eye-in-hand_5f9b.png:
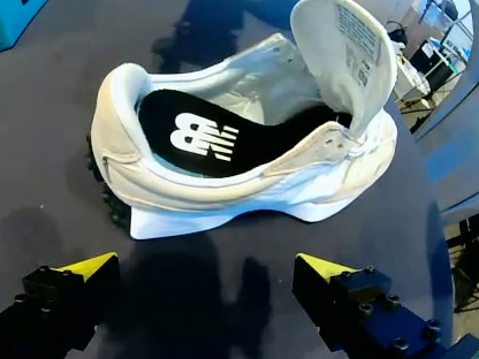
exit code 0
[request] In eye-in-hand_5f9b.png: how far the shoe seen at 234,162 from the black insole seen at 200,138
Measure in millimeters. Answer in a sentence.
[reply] Going straight from the shoe seen at 234,162 to the black insole seen at 200,138 covers 26 mm.
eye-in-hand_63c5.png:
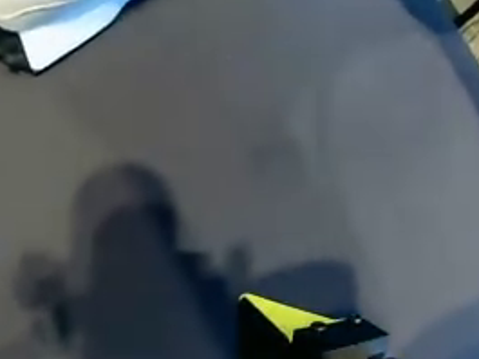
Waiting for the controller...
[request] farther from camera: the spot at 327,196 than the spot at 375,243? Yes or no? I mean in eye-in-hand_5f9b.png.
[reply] No
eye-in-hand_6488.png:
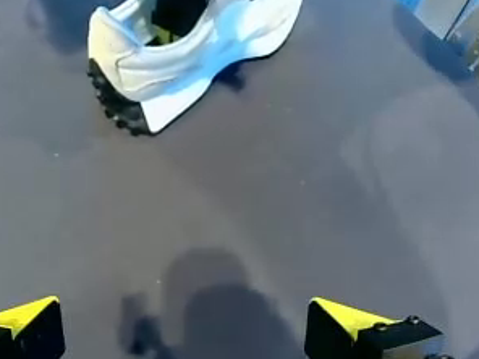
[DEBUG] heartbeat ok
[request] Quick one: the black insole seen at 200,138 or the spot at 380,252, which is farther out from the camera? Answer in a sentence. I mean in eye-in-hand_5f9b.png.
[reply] Between the spot at 380,252 and the black insole seen at 200,138, the one lying at greater depth is the spot at 380,252.
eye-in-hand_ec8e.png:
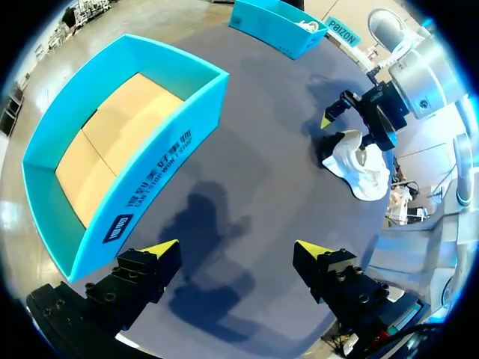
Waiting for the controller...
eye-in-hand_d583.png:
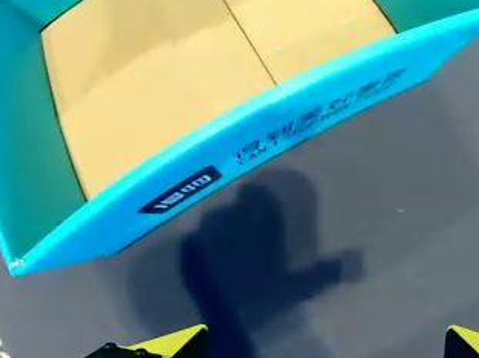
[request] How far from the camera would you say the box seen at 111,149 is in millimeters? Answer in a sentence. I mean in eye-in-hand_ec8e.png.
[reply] The camera is separated from the box seen at 111,149 by 248 mm.
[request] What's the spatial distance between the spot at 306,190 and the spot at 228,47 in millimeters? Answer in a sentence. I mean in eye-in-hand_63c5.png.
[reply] Going straight from the spot at 306,190 to the spot at 228,47 covers 121 mm.
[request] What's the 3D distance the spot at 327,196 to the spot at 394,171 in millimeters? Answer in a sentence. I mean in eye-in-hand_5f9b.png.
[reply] The spot at 327,196 and the spot at 394,171 are 173 mm apart.
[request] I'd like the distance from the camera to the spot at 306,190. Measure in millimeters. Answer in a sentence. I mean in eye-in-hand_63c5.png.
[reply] The spot at 306,190 has a depth from the camera of 281 mm.
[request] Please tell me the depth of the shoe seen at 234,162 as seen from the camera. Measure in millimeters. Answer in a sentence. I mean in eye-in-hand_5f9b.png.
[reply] The depth of the shoe seen at 234,162 is 153 mm.
